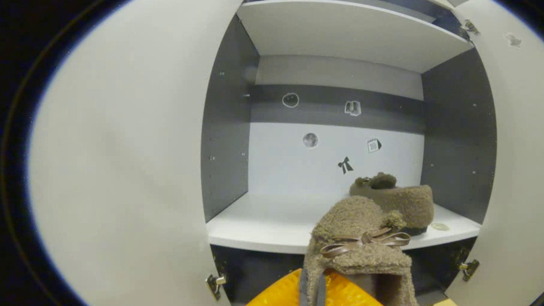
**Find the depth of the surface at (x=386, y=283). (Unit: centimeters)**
It's 9.4 cm away.

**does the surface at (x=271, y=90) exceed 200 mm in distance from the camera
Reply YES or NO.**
YES

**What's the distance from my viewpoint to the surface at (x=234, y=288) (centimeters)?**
Estimated at 30.2 cm.

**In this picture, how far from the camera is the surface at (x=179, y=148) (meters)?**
That's 0.196 m.

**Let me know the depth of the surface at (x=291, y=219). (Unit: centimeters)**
Roughly 32.2 cm from the viewpoint.

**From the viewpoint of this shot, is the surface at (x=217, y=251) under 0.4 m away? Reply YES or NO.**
YES

